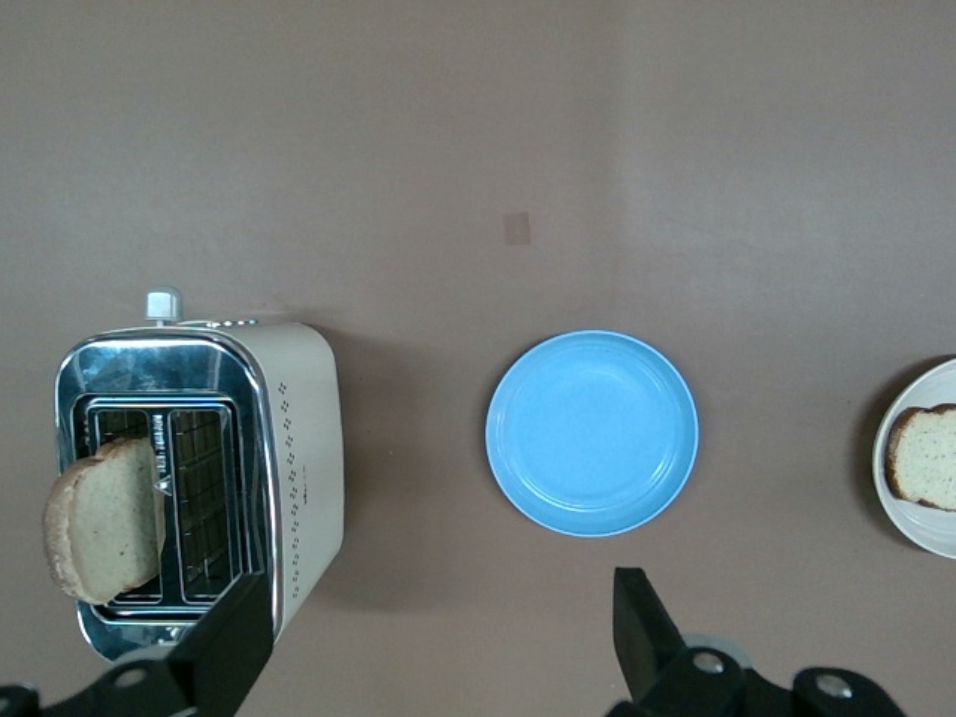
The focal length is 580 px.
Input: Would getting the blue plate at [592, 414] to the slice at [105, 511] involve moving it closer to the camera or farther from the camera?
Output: Closer.
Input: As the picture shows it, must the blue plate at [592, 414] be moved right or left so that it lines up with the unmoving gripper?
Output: Left.
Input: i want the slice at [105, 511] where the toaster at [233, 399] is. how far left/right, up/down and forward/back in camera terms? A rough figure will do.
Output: Right 0.08 m, then up 0.07 m, then forward 0.01 m.
